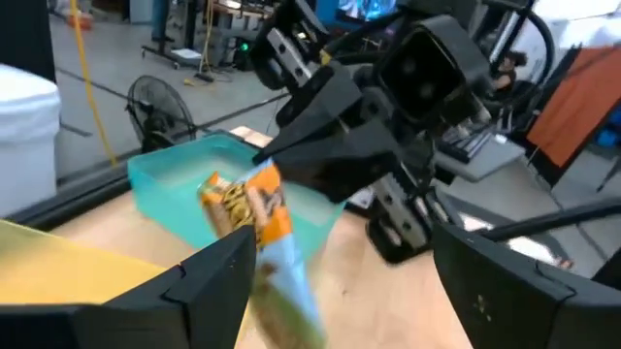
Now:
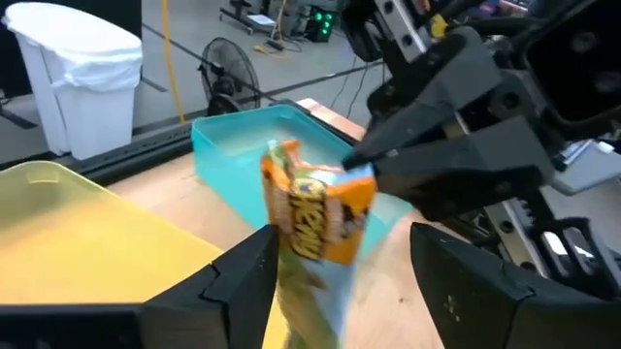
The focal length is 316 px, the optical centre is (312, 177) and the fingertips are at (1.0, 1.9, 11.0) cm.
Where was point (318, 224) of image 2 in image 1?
[248, 215]
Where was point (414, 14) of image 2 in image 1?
[302, 52]
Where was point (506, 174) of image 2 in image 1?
[375, 159]
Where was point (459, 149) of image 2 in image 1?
[335, 143]
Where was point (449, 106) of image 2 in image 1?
[327, 115]
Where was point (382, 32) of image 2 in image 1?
[282, 66]
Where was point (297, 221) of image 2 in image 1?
[234, 223]
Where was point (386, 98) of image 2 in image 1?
[289, 115]
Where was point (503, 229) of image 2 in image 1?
[387, 202]
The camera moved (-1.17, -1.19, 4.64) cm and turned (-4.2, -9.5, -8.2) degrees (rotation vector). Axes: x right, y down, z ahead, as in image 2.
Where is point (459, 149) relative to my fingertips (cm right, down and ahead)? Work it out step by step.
In image 1: (335, 143)
Lens distortion: small
With the camera's turn undone = (335, 143) rotated by (4.2, 9.5, 8.2) degrees = (396, 126)
Parallax in x = 396 - 459 = -63 px
Pixels from centre = 396 - 312 = 84 px
Depth = (focal length × move right - pixels from centre × move ahead) / parallax = (316 × (-1.17) - 84 × 4.64) / (-63) = (-369.72 - 389.76) / (-63) = -759.48 / (-63) = 12.1 cm
Right of the camera = (x - centre x) × depth / focal length = (459 - 312) × 12.1 / 316 = 5.6 cm
Down from the camera = (y - centre y) × depth / focal length = (149 - 177) × 12.1 / 316 = -1.1 cm
From the fingertips = (right, down, depth) - fingertips = (5.6, -1.1, 12.1) - (1.0, 1.9, 11.0) = (4.6, -3.0, 1.1) cm
Would the fingertips close on that exact spot? no
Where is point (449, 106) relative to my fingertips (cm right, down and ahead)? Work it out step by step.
In image 1: (327, 115)
Lens distortion: small
With the camera's turn undone = (327, 115) rotated by (4.2, 9.5, 8.2) degrees = (392, 95)
Parallax in x = 392 - 449 = -57 px
Pixels from centre = 392 - 312 = 80 px
Depth = (focal length × move right - pixels from centre × move ahead) / parallax = (316 × (-1.17) - 80 × 4.64) / (-57) = (-369.72 - 371.2) / (-57) = -740.92 / (-57) = 13.0 cm
Right of the camera = (x - centre x) × depth / focal length = (449 - 312) × 13.0 / 316 = 5.6 cm
Down from the camera = (y - centre y) × depth / focal length = (106 - 177) × 13.0 / 316 = -2.9 cm
From the fingertips = (right, down, depth) - fingertips = (5.6, -2.9, 13.0) - (1.0, 1.9, 11.0) = (4.6, -4.8, 2.0) cm
Would the fingertips close on that exact spot? no
